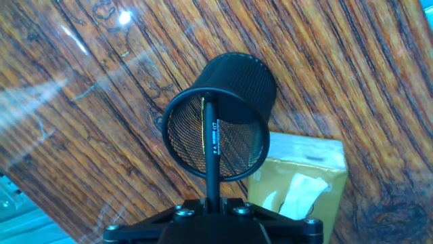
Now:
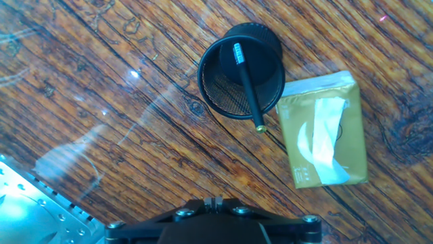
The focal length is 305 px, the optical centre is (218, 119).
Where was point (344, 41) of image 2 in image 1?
[348, 110]
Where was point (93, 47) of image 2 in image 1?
[51, 19]
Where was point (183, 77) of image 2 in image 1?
[154, 87]
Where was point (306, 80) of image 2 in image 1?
[292, 137]
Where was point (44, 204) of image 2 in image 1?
out of view
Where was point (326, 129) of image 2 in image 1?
[296, 206]
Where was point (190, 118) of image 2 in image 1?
[151, 132]
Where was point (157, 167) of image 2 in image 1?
[102, 167]
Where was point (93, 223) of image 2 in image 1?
[21, 197]
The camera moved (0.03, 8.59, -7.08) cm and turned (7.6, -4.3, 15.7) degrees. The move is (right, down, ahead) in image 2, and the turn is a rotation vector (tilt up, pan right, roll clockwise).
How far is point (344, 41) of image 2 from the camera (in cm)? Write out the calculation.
Same point in image 1: (348, 110)
Lens distortion: small
Without the rotation = (348, 110) rotated by (-7.6, 4.3, -15.7) degrees = (373, 111)
Disparity in y = 111 - 41 = 70 px
Pixels from centre = 111 - 119 = -8 px
Depth = (focal length * move down - pixels from centre * move ahead) / disparity = (305 * 8.59 - (-8) * (-7.08)) / 70 = (2619.95 - 56.64) / 70 = 2563.31 / 70 = 36.6 cm
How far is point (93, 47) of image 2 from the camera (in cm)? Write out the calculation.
Same point in image 1: (51, 19)
Lens distortion: small
Without the rotation = (51, 19) rotated by (-7.6, 4.3, -15.7) degrees = (69, 107)
Disparity in y = 107 - 47 = 60 px
Pixels from centre = 107 - 119 = -12 px
Depth = (focal length * move down - pixels from centre * move ahead) / disparity = (305 * 8.59 - (-12) * (-7.08)) / 60 = (2619.95 - 84.96) / 60 = 2534.99 / 60 = 42.2 cm
